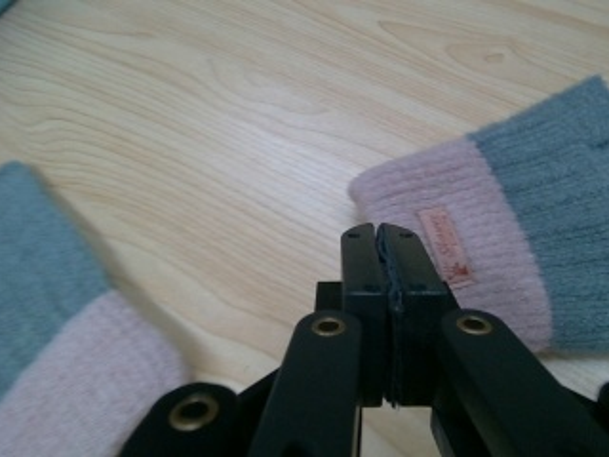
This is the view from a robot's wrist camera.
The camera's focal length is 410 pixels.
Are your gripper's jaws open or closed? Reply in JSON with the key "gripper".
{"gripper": "closed"}

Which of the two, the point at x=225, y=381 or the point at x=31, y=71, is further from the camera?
point at x=31, y=71

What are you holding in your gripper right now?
I don't appear to be holding anything.

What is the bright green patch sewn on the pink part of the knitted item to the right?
The patch on the pink part isn't green; it's a reddish-pink label.

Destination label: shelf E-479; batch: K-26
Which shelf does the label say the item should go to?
The label says it should go to shelf E-479.

